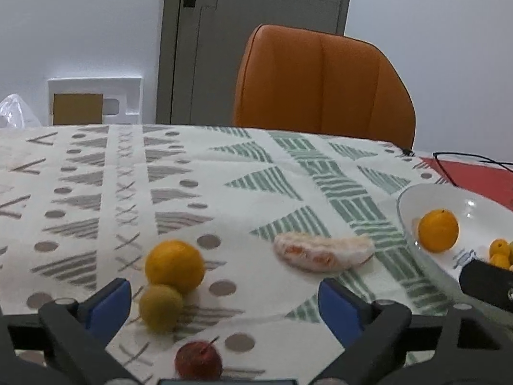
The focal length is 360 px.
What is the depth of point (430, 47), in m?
1.043
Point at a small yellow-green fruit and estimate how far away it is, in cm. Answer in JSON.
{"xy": [161, 306], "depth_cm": 19.8}
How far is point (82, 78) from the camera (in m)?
1.504
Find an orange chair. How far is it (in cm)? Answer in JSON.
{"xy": [321, 82], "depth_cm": 79.3}
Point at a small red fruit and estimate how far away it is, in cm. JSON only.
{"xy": [197, 360], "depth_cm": 17.1}
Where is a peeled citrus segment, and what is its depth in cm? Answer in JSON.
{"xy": [322, 252], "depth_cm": 26.0}
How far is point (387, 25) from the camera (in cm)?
126.7
